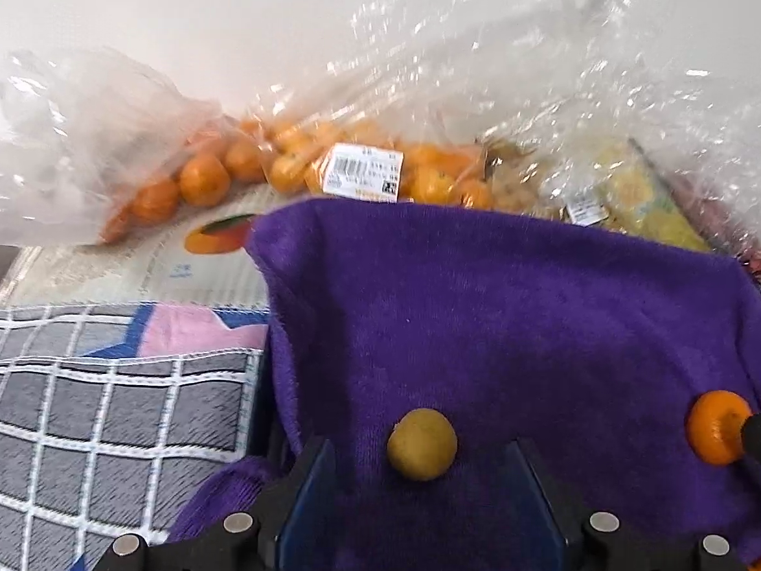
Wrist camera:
**Question:** Does the yellow fruit at pixel column 421, row 443 need to move down or up in the image so that it reaches the purple towel at pixel column 512, row 335?
A) up
B) down
**Answer:** A)

**Question:** Given a 0.5 in finger opening, is the yellow fruit at pixel column 421, row 443 too wide?
A) No
B) Yes
**Answer:** B)

